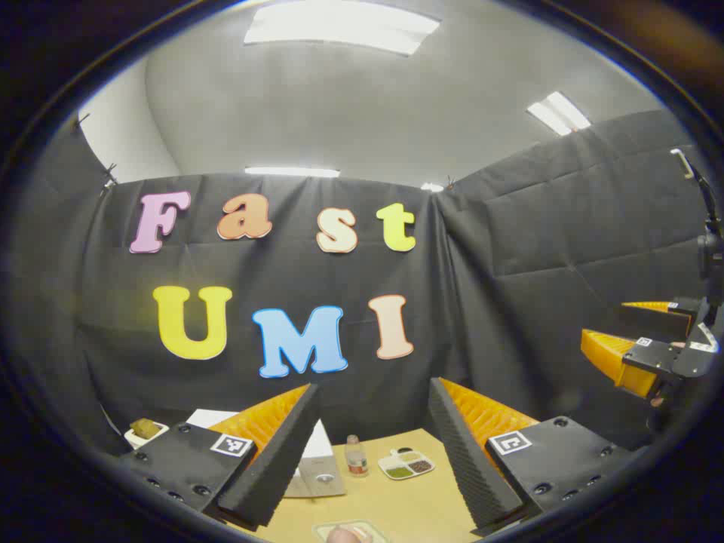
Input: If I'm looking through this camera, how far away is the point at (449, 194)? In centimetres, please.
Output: 133.0cm.
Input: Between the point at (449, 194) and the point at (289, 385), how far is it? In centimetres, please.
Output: 142.5cm.
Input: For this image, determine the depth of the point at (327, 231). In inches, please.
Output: 44.4in.
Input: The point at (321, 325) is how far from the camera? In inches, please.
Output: 38.9in.
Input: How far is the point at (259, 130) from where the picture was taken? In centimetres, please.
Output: 177.2cm.
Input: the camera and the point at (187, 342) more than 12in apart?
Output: Yes.
